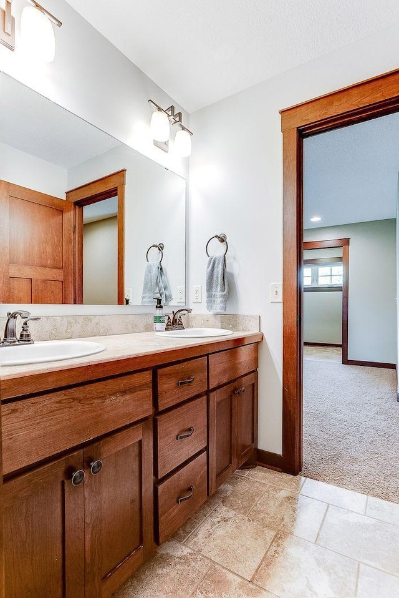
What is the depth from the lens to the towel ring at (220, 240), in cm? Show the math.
Edges: (224, 234), (224, 256)
Real span parallel to the image plane: about 14.9 cm
Span in the image = 256 - 234 = 22 px
Focal length: about 320 px
Depth = focal length * real span / span in the image = 320 * 14.9 / 22 = 216.7 cm
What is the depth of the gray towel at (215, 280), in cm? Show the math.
Edges: (216, 255), (216, 313)
Real span parallel to the image plane: about 38.1 cm
Span in the image = 313 - 255 = 58 px
Depth = focal length * real span / span in the image = 320 * 38.1 / 58 = 210.2 cm
